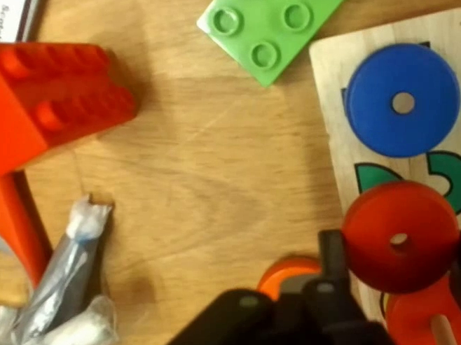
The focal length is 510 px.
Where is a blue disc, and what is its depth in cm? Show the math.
Position in the image: (403, 68)
Edge pixels: (362, 141), (443, 60)
Span in pixels = sqrt((443 - 362)^2 + (141 - 60)^2) = 115 px
Actual span ≈ 3.7 cm
Distance from the camera = focal length * actual span / span in pixels = 510 * 3.7 / 115 = 16.4 cm
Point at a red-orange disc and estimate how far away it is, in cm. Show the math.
Position in the image: (400, 224)
Edge pixels: (392, 182), (410, 291)
Span in pixels = sqrt((410 - 392)^2 + (291 - 182)^2) = 110 px
Actual span ≈ 3.5 cm
Distance from the camera = focal length * actual span / span in pixels = 510 * 3.5 / 110 = 16.2 cm
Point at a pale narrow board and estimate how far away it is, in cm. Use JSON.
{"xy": [338, 52], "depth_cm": 18.4}
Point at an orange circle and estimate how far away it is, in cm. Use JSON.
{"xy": [413, 308], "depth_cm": 18.2}
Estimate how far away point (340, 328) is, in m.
0.102
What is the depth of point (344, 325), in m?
0.104
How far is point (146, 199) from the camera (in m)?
0.208
